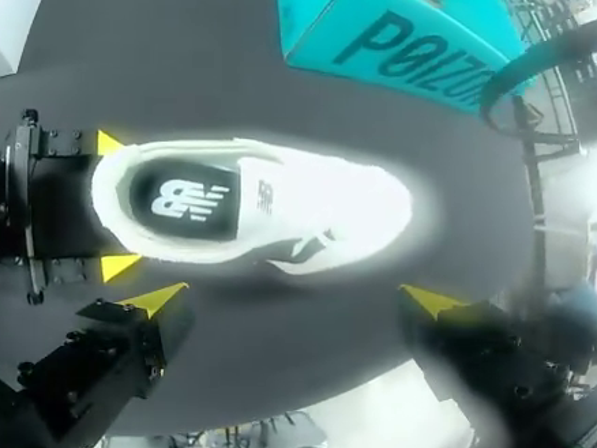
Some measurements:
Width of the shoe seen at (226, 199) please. 77 mm, roughly.
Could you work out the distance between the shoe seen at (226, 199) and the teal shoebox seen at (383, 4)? Around 218 mm, point to point.
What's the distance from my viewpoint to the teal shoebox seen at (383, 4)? 210 mm.
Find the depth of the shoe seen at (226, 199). Depth: 229 mm.
